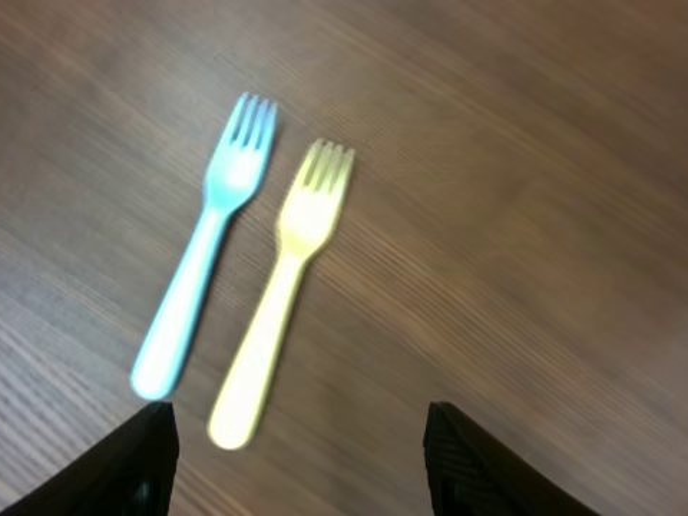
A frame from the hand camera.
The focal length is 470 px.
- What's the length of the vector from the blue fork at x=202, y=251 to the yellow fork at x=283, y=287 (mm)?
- 45 millimeters
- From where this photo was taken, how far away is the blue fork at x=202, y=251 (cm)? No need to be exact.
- 23 centimeters
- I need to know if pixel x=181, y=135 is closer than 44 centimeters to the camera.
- Yes
